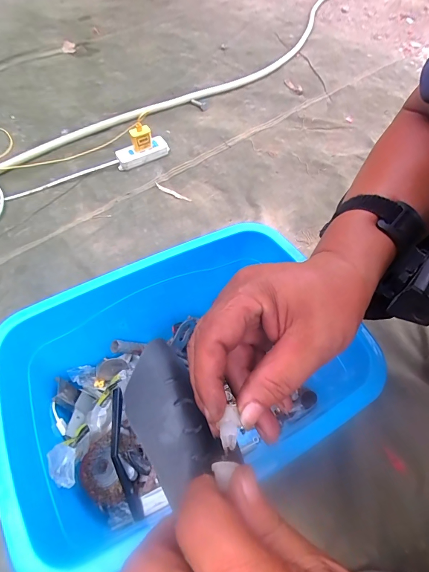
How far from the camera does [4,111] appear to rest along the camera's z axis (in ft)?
3.249

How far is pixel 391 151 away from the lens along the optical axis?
0.912 feet

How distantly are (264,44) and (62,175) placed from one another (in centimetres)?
94.9

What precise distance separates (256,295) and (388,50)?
5.012ft

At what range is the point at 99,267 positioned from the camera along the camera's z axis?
26.99 inches

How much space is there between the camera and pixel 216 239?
0.439m

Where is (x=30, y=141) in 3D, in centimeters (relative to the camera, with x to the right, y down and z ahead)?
(-53.0, -41.6, 91.3)

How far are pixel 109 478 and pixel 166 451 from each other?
0.306 m

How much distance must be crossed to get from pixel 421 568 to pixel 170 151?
3.072ft

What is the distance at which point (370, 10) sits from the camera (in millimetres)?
1426

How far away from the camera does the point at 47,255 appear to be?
679 mm

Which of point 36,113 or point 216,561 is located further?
point 36,113

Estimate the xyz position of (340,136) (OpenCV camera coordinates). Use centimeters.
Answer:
(36.7, -43.7, 92.3)

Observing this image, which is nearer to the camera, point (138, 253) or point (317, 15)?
point (138, 253)

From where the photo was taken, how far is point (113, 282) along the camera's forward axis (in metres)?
0.403

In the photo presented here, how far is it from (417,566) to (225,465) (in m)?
0.437

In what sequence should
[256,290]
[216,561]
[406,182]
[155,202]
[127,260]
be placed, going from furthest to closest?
[155,202] > [127,260] > [406,182] > [256,290] > [216,561]

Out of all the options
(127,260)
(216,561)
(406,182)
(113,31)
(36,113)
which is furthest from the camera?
(113,31)

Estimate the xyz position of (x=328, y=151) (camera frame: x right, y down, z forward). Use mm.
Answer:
(316, -375, 881)

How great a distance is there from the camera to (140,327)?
0.525 meters

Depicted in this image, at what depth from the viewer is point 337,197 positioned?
0.781m

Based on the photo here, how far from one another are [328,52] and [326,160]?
2.021ft
